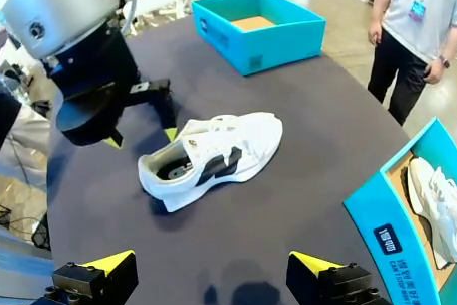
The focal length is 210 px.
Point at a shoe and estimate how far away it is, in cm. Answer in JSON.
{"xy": [214, 157], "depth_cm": 33.8}
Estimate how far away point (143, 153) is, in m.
0.467
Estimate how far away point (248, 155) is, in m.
0.374
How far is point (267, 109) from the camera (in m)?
0.476
